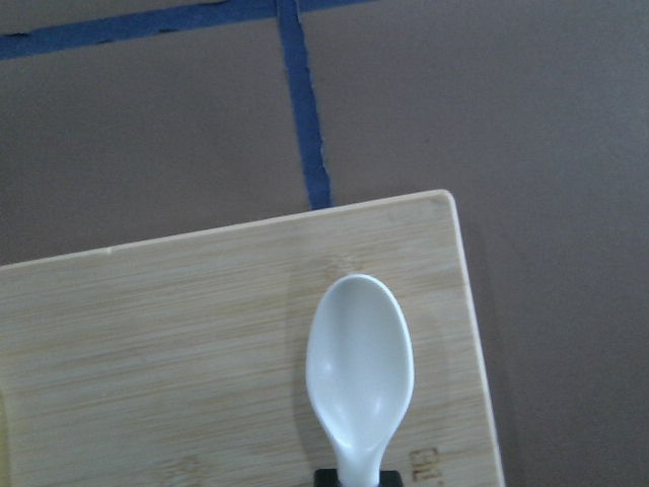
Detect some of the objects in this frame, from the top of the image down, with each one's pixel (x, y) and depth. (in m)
1. blue tape: [90, 32]; 0.179 m
2. blue tape: [305, 115]; 0.181 m
3. wooden cutting board: [176, 361]; 0.157 m

